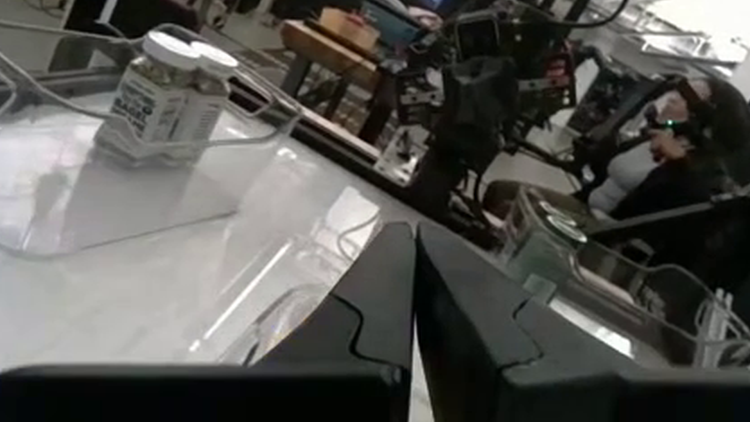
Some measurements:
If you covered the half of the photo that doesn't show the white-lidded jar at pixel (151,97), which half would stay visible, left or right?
Left.
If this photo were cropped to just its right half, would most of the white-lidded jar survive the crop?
No.
